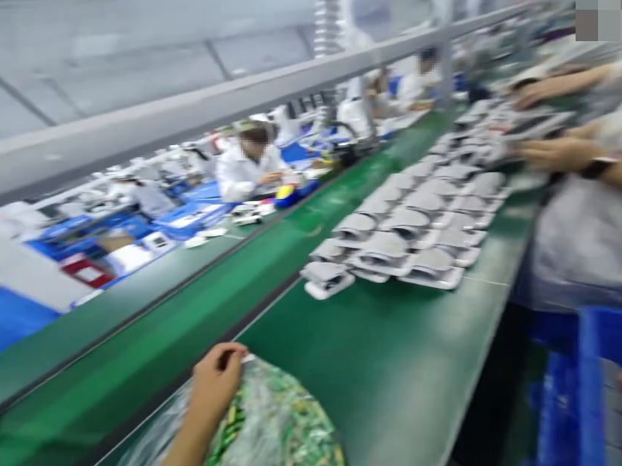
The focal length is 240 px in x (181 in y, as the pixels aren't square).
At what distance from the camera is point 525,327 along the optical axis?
0.871 metres

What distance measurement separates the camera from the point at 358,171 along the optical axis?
4.676ft

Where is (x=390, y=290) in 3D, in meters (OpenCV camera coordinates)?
(0.156, 0.153, 0.482)

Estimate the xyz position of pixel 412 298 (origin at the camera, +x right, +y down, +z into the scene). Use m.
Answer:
(0.197, 0.175, 0.480)

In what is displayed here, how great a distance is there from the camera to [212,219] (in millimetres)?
1363

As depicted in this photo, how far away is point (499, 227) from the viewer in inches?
21.71

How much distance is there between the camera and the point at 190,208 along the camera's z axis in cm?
194.8

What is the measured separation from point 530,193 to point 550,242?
0.549 ft

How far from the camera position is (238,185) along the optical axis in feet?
4.483

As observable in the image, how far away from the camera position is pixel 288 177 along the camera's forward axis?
111.0cm

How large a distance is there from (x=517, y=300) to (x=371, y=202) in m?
0.673

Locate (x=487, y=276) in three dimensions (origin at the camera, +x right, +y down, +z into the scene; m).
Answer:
(0.303, 0.103, 0.444)

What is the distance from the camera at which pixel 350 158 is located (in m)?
1.415

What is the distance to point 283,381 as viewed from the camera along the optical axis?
33.1 centimetres
